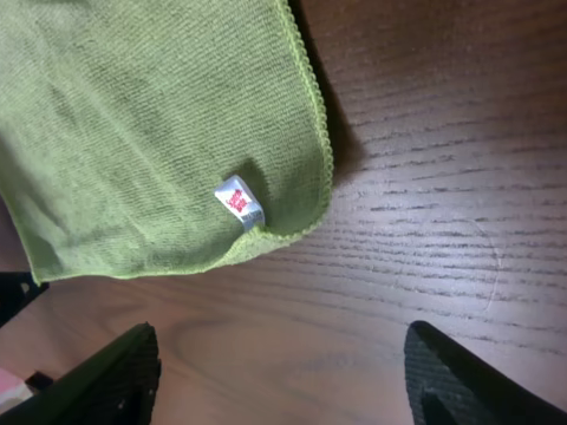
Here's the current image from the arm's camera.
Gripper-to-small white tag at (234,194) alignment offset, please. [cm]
About 1.8 cm left and 1.0 cm up.
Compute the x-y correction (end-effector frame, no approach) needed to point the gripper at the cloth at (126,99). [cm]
Shift it 7.2 cm left and 4.4 cm up.
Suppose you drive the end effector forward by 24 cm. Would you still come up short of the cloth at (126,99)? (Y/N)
N.
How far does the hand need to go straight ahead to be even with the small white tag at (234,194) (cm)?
8.0 cm ahead.
